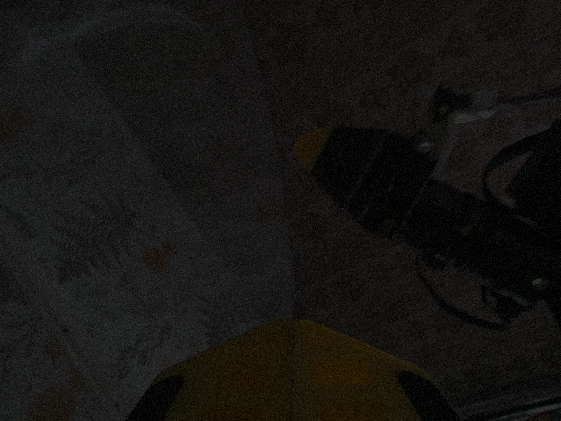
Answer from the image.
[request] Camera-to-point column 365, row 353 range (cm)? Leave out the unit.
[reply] 7.1
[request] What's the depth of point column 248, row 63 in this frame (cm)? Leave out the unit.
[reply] 56.6
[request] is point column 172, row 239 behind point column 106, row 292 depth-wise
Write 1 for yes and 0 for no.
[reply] 1
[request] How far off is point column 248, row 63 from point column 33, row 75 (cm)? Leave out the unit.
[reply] 30.7
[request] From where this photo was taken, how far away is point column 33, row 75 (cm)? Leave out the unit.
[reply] 45.7
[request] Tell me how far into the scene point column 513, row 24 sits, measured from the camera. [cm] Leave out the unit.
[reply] 47.7
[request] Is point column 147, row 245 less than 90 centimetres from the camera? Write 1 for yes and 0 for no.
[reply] 1
